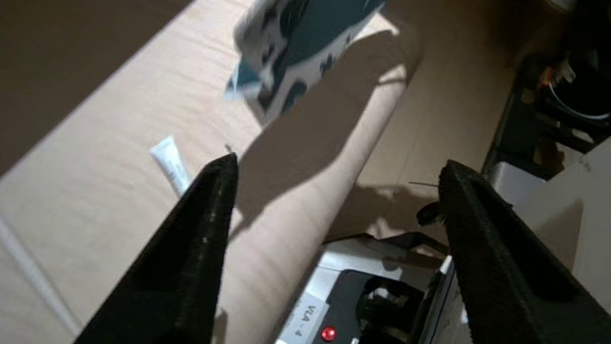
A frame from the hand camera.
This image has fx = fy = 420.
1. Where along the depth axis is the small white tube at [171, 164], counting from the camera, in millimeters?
About 301 mm
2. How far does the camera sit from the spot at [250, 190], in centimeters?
About 30.7 cm
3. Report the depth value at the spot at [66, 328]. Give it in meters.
About 0.244 m
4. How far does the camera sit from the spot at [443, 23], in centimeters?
About 150.4 cm
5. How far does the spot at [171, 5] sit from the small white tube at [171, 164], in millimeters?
About 163 mm
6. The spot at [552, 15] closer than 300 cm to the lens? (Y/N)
Y
